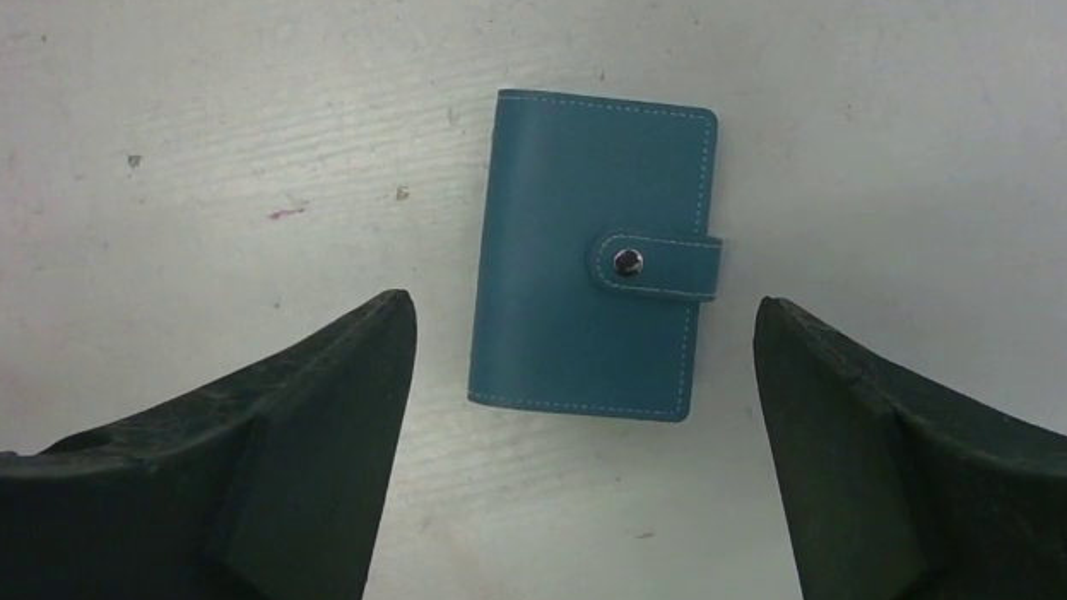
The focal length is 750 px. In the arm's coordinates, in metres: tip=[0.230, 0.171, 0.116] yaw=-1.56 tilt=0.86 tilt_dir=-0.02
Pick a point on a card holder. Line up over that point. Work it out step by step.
Card holder: at (599, 250)
Where the gripper would land: (575, 273)
Error right in the picture ≈ 0.008 m
Error up in the picture ≈ 0.008 m
Picture right, in the arm's axes = (cos(yaw), sin(yaw)) = (cos(-1.56), sin(-1.56)) = (0.011, -1.000)
Picture up, in the arm's axes = (-sin(yaw), cos(yaw)) = (1.000, 0.011)
Move = error right × picture right + error up × picture up = 0.008 × (0.011, -1.000) + 0.008 × (1.000, 0.011) = (0.008, -0.008) m
New position = tip + move = (0.230, 0.171) + (0.008, -0.008) = (0.238, 0.163) m
Length of the move = √(0.008² + (-0.008)²) = 0.011 m
Lined up before the move (within 0.02 m)? 0.011 < 0.02, so yes
